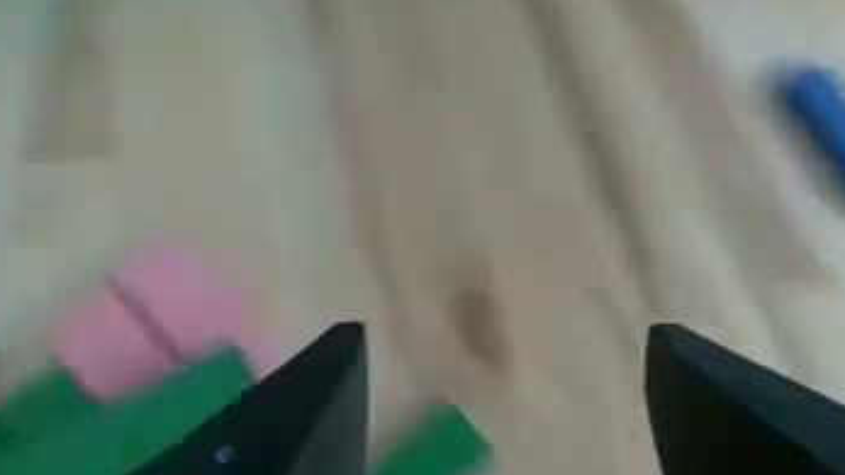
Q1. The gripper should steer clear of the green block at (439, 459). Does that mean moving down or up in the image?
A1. Up

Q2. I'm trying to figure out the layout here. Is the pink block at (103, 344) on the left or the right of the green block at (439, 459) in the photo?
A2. Left

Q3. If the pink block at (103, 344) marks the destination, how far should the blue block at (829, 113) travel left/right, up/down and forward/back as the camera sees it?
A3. 273mm left, then 85mm down, then 115mm back

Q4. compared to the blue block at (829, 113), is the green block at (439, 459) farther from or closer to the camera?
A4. Closer

